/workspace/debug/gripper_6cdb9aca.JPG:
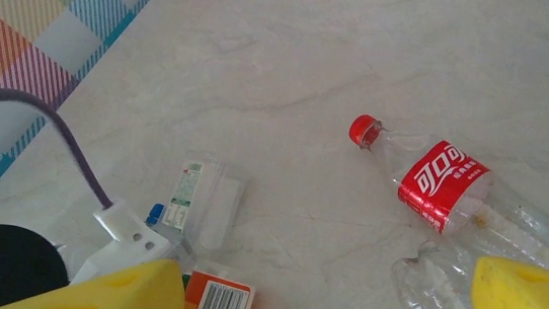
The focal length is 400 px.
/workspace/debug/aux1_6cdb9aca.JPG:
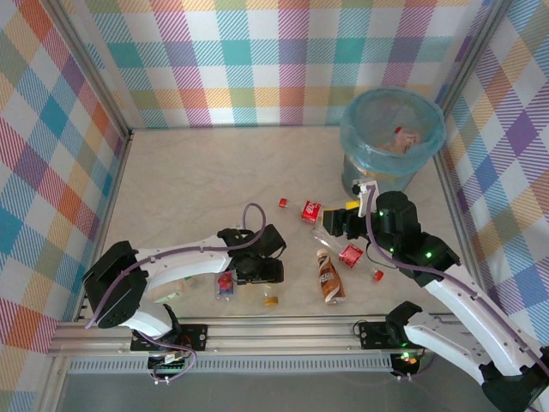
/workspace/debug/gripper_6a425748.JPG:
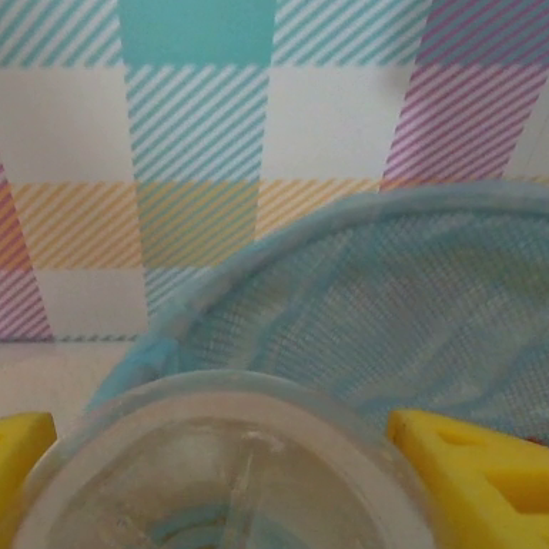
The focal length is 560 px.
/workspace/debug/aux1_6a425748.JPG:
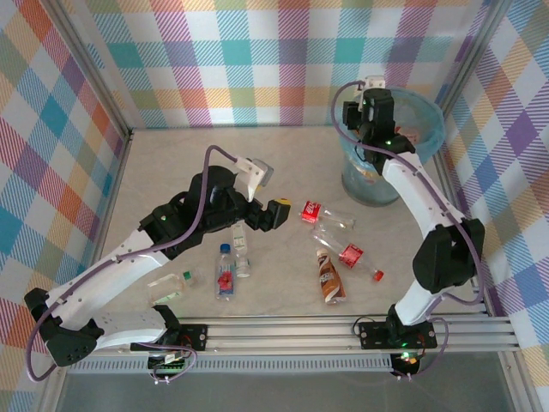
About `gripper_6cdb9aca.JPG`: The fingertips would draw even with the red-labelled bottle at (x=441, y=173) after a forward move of 194mm.
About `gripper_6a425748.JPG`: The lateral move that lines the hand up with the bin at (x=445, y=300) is 97mm right.
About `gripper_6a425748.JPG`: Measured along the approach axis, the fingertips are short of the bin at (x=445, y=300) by 130mm.
